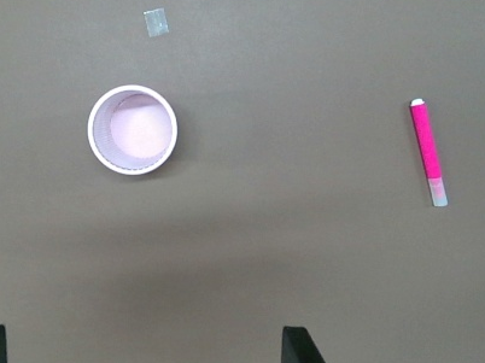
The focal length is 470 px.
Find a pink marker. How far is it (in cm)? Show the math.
Position in the image: (419, 110)
Opposite edges: (416, 99), (442, 206)
Size in pixels = √((442 - 416)² + (206 - 99)²) = 110 px
Actual size ≈ 13.4 cm
Depth = focal length × actual size / size in pixels = 470 × 13.4 / 110 = 57.3 cm
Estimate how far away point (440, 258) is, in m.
0.572
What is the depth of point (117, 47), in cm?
55.3
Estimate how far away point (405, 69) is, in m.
0.546
